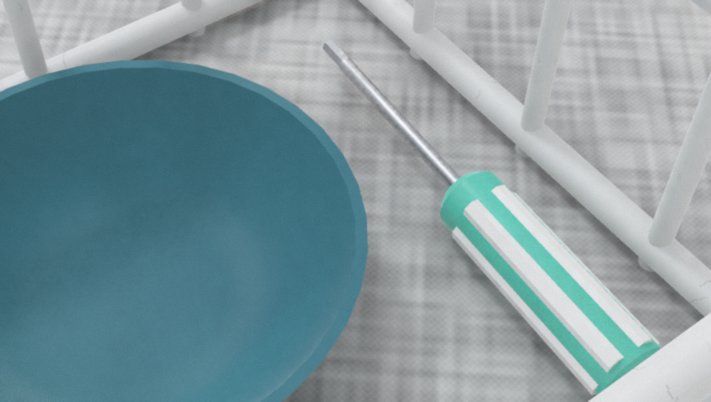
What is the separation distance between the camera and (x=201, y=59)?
0.338 m

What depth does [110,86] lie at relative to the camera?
0.969 feet

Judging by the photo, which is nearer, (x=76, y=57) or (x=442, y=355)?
(x=442, y=355)

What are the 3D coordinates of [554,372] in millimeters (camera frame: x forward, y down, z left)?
(270, 44, -51)

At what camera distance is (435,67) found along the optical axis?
0.329 metres

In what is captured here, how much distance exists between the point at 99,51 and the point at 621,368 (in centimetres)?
18.1

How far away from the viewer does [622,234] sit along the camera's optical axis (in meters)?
0.288

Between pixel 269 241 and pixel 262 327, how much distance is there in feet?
0.087

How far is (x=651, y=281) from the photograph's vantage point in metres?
0.288

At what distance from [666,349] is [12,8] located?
20.7cm

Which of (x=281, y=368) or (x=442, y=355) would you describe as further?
(x=442, y=355)

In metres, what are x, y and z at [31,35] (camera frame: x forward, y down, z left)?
(0.304, -0.047, 0.093)

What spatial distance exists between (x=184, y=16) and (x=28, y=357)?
12.3cm

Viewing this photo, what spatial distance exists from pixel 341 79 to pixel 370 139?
0.027 m

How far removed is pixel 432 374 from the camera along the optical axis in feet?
0.881

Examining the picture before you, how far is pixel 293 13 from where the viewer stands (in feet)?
1.158

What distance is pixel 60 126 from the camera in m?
0.295

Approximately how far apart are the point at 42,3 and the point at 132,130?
0.083 metres

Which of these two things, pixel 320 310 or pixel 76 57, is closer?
pixel 320 310

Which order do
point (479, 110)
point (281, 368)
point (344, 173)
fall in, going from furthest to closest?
1. point (479, 110)
2. point (344, 173)
3. point (281, 368)

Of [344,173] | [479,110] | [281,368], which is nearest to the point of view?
[281,368]

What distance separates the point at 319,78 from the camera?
33.4 centimetres

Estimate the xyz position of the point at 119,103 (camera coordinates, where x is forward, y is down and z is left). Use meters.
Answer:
(0.297, -0.027, 0.066)
